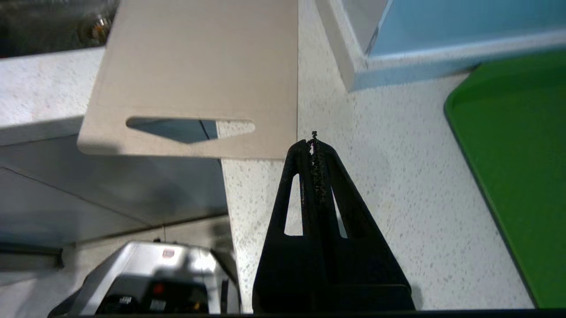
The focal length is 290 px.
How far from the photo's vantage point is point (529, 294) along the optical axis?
302 millimetres

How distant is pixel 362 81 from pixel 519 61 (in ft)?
0.762

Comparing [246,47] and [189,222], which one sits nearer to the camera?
[246,47]

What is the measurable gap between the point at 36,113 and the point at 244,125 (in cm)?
25.2

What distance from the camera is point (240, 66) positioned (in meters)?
0.381

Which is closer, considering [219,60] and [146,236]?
[219,60]

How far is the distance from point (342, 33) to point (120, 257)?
75.2 centimetres

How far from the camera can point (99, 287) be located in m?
0.671

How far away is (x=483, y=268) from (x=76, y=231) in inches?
39.14

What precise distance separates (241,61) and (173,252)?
63.3 cm

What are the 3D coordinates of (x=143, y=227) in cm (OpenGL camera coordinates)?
(-50.7, -24.4, -102.4)

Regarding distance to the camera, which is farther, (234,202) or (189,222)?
(189,222)

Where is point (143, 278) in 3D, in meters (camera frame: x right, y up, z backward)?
(-0.374, -0.316, -0.753)

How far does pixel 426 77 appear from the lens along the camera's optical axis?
0.399 m

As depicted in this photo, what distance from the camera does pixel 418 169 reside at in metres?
0.356

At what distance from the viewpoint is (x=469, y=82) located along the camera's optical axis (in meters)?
0.387

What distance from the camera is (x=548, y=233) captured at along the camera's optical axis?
1.073 feet

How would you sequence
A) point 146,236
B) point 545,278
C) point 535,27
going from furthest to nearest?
point 146,236 > point 535,27 > point 545,278

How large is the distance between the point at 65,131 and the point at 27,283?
1017 millimetres

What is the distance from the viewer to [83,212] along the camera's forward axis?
0.702 meters

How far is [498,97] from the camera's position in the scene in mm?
405

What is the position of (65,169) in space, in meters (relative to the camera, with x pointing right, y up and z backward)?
(-0.368, -0.016, -0.476)

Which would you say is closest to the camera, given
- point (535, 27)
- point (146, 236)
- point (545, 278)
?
point (545, 278)
